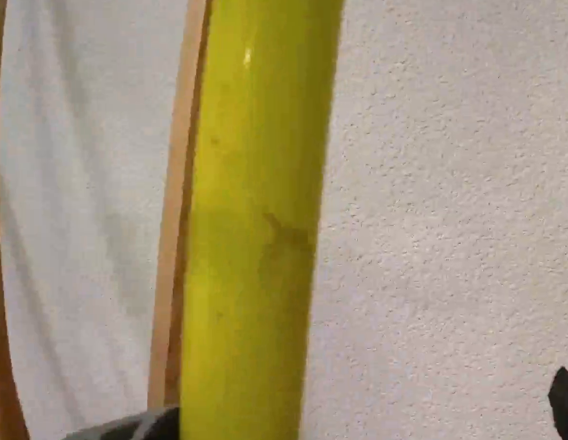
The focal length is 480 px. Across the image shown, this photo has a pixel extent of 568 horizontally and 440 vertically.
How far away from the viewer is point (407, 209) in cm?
33.3

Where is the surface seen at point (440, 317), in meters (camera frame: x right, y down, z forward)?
(0.110, 0.068, 0.326)

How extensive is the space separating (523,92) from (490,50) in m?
0.04

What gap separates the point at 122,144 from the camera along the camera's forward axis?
19.44 inches

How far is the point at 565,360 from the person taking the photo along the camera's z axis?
0.28 metres

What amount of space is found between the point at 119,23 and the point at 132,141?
111 millimetres

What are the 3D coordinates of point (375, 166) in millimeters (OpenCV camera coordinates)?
(63, -41, 343)

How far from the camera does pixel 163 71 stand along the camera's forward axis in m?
0.45

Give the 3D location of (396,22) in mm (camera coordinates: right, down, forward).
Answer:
(73, -137, 323)

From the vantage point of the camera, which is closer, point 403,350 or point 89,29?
point 403,350

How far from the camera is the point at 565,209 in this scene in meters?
0.27

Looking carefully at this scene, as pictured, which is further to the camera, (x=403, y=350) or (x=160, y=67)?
(x=160, y=67)

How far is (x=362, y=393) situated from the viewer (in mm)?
374

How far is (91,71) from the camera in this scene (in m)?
0.51

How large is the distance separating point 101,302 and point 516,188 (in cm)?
46.1

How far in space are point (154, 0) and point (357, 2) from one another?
0.654 ft

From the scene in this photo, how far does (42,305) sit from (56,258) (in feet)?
0.28

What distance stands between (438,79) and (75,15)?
39.4cm

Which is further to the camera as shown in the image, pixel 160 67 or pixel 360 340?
pixel 160 67

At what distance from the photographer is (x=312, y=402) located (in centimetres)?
40.7

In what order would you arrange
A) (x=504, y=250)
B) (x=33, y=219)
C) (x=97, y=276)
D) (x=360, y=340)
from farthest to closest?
1. (x=33, y=219)
2. (x=97, y=276)
3. (x=360, y=340)
4. (x=504, y=250)

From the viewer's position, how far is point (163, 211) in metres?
0.38

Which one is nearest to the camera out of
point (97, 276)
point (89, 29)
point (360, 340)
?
point (360, 340)
